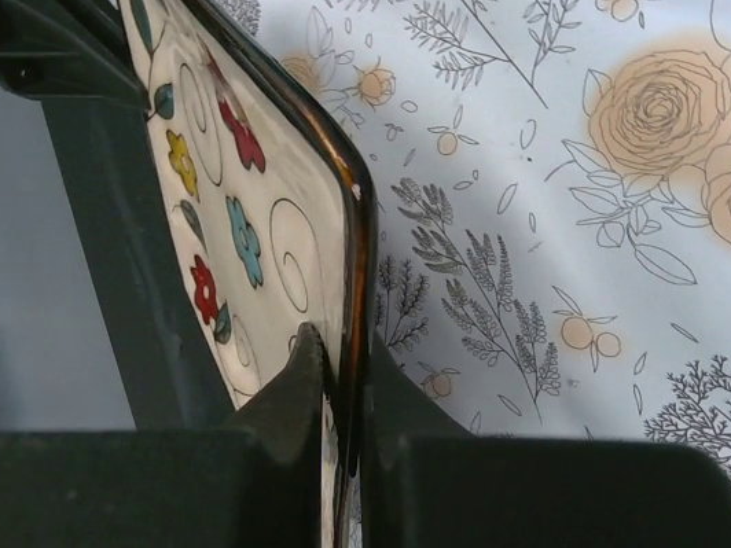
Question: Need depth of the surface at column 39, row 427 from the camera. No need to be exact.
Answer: 48 centimeters.

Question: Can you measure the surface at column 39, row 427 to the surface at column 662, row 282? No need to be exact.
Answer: About 51 centimeters, straight-line.

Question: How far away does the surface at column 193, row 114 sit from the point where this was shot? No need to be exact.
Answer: It's roughly 19 centimeters from the lens.

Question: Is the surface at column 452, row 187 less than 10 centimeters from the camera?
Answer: no

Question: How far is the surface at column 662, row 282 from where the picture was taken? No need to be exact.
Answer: Around 17 centimeters.

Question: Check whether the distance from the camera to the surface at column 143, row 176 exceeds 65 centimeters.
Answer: no

